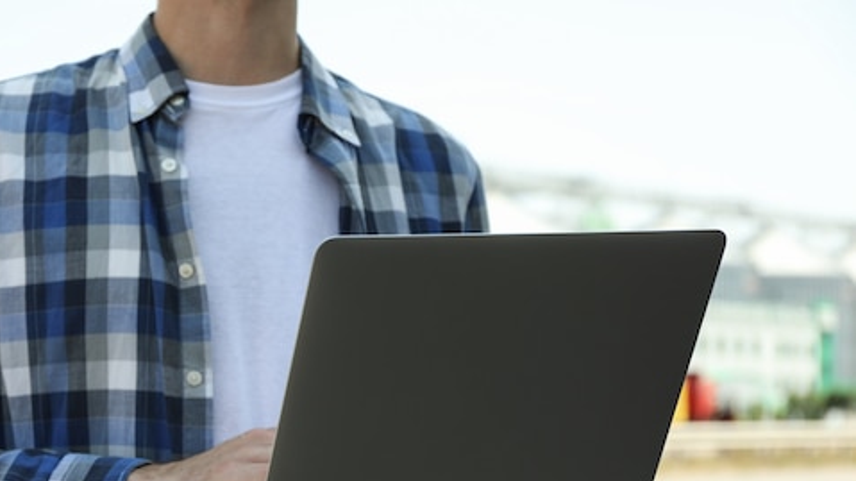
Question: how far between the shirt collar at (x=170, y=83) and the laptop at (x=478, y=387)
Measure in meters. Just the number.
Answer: 0.507

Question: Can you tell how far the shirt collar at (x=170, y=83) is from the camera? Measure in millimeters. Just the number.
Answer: 1950

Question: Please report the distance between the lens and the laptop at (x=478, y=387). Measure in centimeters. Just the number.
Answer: 159.0

